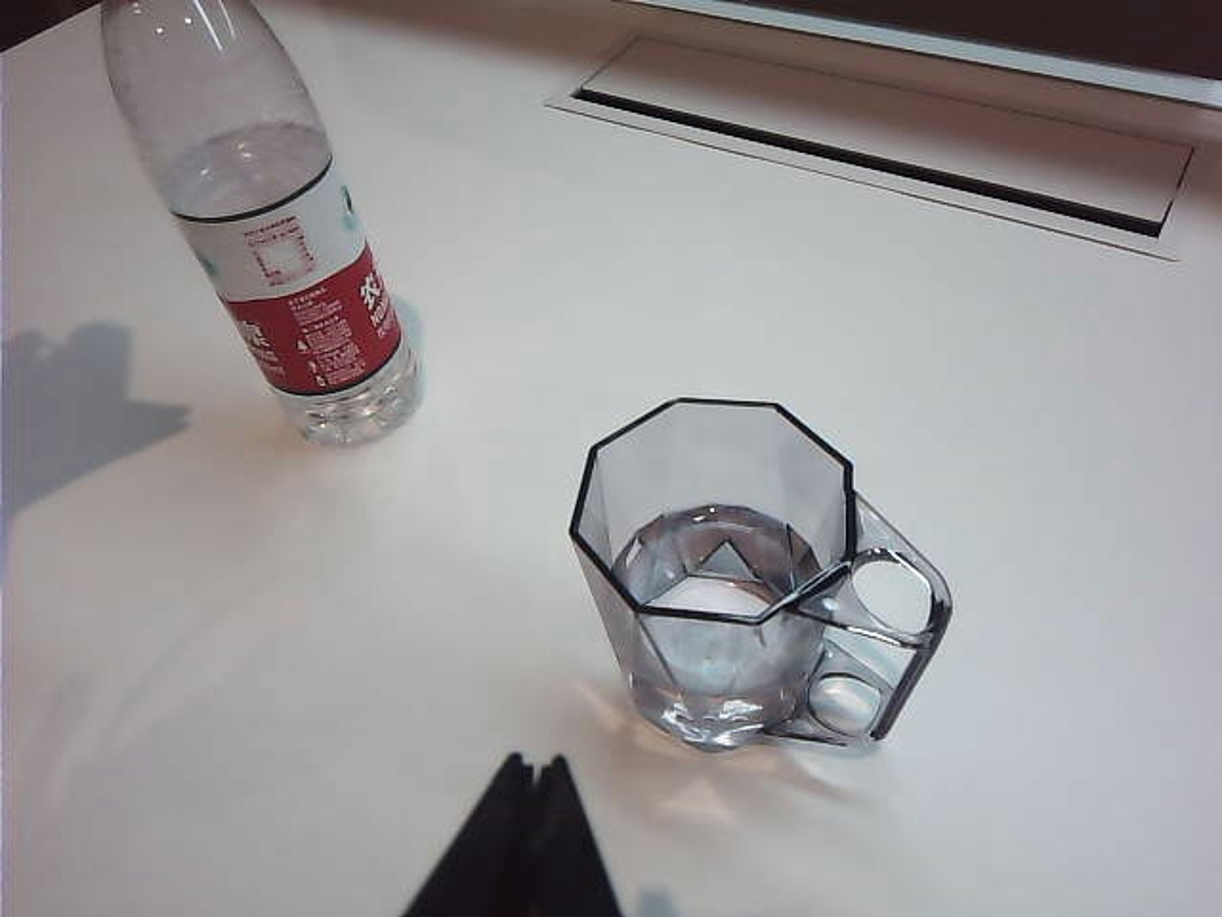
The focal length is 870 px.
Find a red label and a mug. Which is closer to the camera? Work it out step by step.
Red label: pixel (319, 339), depth ≈ 35.7 cm
Mug: pixel (722, 533), depth ≈ 30.4 cm
Depths: 30.4 < 35.7
Closer to the camera: mug
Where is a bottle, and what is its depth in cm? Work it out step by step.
Location: (210, 94)
Opposite edges: (188, 241), (338, 175)
Size in the image = sqrt((338 - 188)^2 + (241 - 175)^2) = 164 px
Actual size ≈ 5.9 cm
Distance = focal length * actual size / size in the image = 870 * 5.9 / 164 = 31.3 cm
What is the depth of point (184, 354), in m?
0.460
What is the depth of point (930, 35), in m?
0.584
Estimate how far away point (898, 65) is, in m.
0.585
